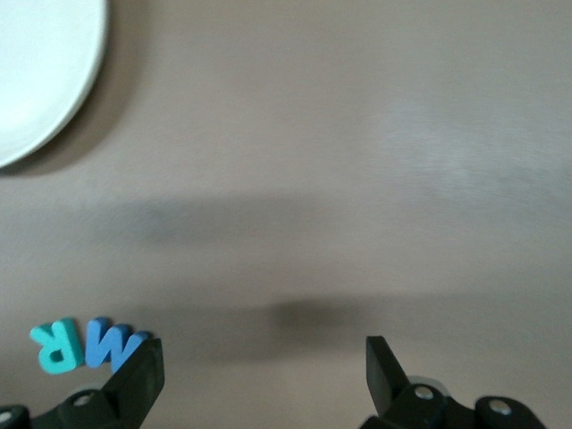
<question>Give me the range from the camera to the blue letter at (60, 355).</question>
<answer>23.6 cm</answer>
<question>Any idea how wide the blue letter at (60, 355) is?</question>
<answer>2.7 cm</answer>
